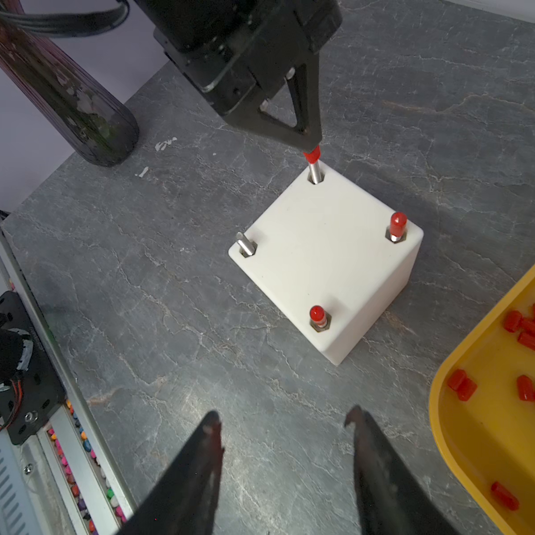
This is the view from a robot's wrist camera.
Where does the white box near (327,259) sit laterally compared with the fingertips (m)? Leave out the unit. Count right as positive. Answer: +0.030
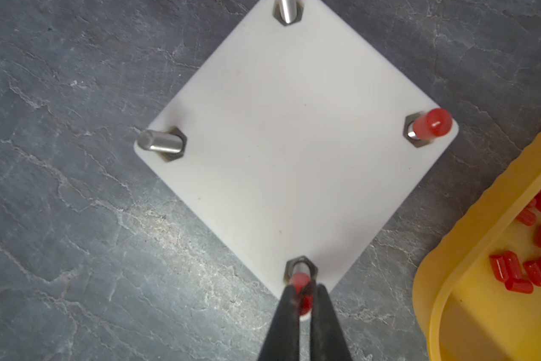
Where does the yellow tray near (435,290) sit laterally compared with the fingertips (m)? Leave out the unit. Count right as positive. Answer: +0.078
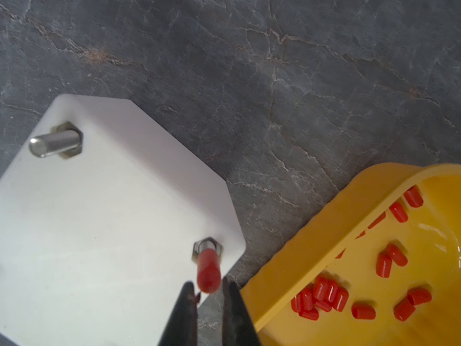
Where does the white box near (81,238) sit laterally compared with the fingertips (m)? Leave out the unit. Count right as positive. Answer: -0.058
